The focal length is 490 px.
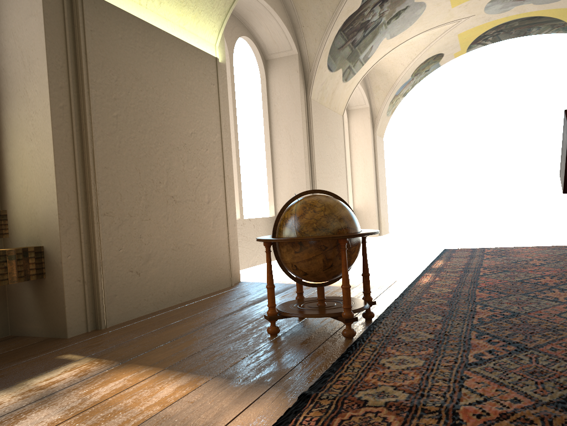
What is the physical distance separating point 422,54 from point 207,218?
43.8 feet

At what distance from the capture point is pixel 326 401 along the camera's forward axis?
3074 millimetres

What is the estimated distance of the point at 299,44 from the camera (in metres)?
12.5

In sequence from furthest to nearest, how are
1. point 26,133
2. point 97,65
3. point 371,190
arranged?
point 371,190 → point 97,65 → point 26,133

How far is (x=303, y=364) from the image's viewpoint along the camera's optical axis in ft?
12.9

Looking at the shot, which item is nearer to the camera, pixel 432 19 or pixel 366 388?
pixel 366 388

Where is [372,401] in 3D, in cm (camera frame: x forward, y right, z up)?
(300, 55, -109)

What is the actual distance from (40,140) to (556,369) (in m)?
5.36

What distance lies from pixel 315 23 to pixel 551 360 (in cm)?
1045

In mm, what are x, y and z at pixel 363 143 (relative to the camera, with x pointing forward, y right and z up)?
(19920, 3247, 3218)

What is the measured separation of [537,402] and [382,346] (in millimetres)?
1471

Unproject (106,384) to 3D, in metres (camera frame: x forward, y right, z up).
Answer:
(3.77, -1.36, -1.24)

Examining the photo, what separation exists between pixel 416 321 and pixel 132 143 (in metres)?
4.14

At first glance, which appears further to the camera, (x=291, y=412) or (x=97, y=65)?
(x=97, y=65)

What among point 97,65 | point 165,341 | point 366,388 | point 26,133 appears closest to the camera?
point 366,388

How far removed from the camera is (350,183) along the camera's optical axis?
20.1 m

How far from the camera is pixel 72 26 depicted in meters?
5.70

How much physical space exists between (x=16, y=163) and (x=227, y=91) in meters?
4.33

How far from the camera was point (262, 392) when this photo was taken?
3.37m

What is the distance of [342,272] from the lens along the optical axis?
4.60 meters

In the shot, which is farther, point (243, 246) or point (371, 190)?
point (371, 190)

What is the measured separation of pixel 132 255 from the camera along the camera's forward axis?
20.6 feet

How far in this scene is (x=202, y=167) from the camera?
7930 millimetres
